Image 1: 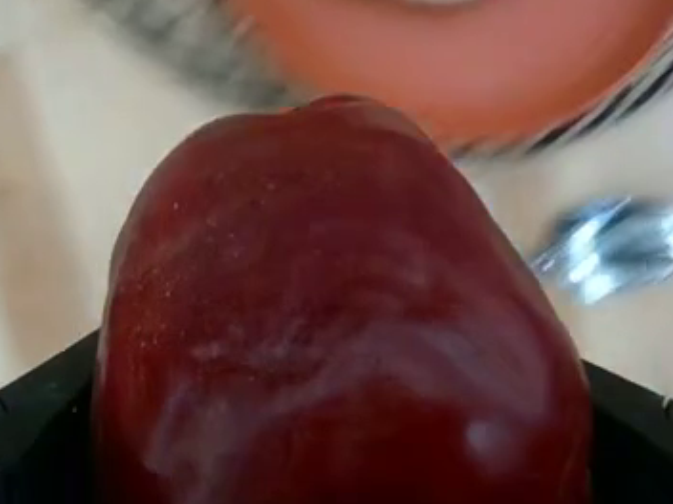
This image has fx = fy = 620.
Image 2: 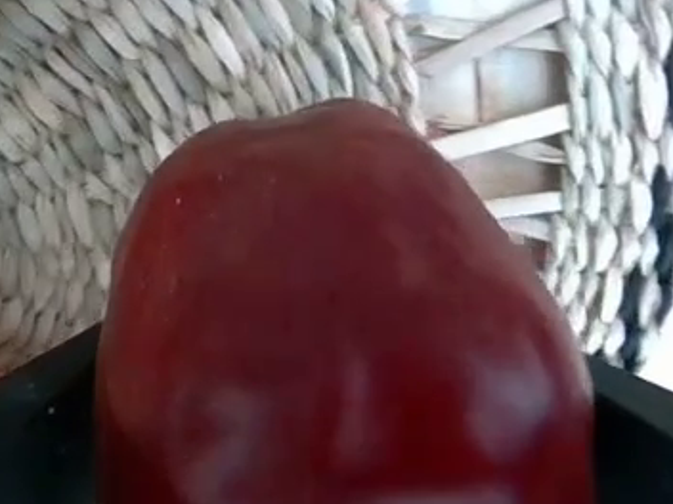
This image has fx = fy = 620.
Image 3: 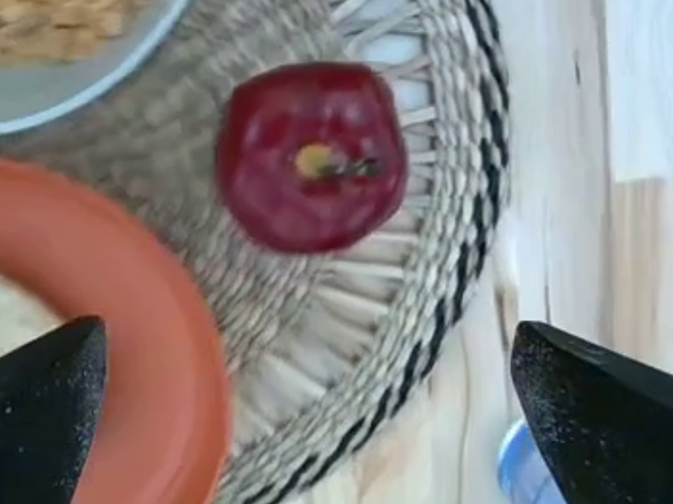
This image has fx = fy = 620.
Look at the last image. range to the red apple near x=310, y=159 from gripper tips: 83 millimeters
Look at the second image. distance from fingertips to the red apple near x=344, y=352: 45 millimeters
